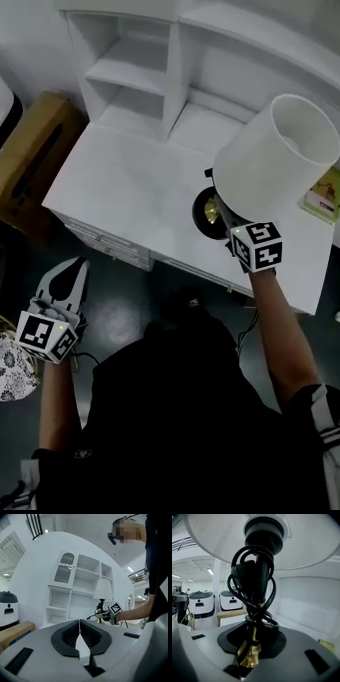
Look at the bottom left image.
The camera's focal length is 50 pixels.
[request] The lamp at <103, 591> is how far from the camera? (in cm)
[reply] About 34.4 centimeters
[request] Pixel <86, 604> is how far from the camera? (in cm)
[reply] About 91.6 centimeters
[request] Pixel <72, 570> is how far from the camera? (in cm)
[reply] About 60.2 centimeters
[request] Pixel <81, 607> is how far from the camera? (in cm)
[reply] About 88.5 centimeters
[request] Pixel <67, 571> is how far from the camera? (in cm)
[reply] About 58.3 centimeters
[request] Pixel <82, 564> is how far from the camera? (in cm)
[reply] About 89.3 centimeters
